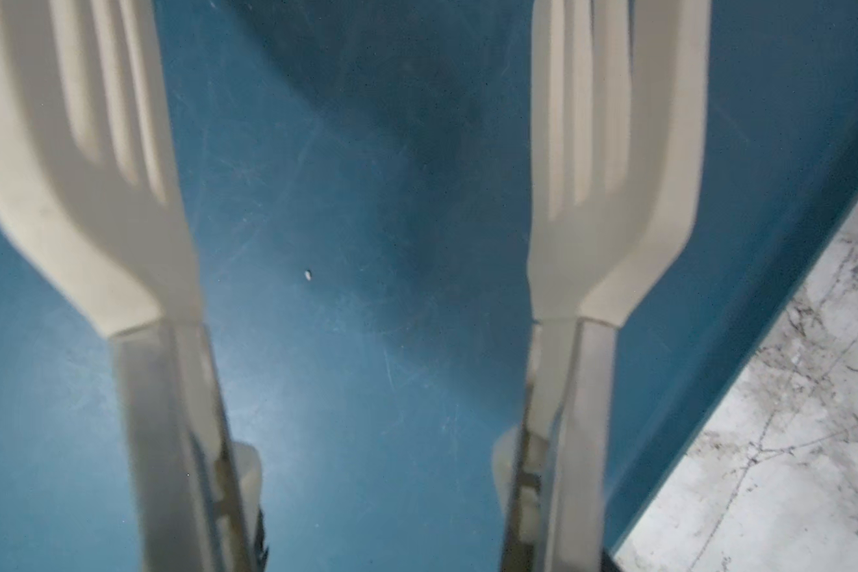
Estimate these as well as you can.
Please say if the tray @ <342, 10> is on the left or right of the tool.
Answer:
Looks like left.
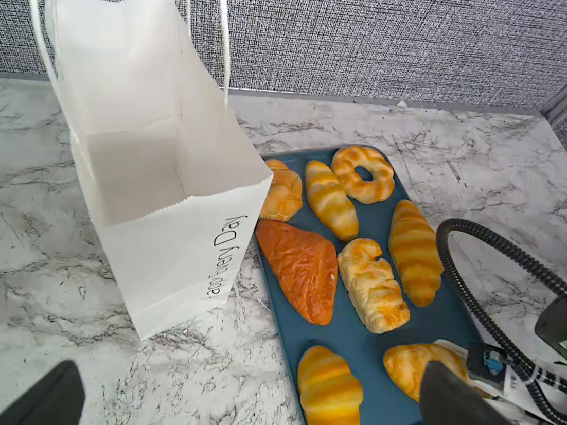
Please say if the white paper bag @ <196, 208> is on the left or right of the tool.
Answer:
Looks like left.
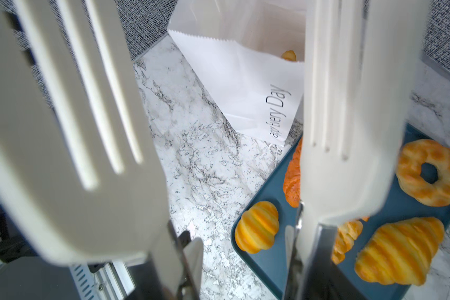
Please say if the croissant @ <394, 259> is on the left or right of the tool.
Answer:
Looks like right.
